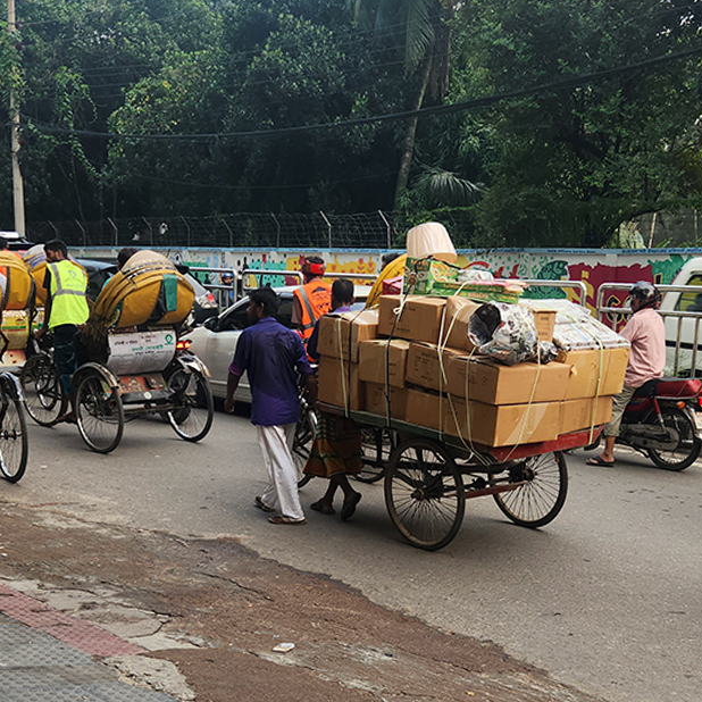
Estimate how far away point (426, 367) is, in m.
6.457
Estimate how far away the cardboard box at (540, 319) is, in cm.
639.5
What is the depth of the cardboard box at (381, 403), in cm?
684.8
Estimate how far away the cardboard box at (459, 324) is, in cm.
634.0
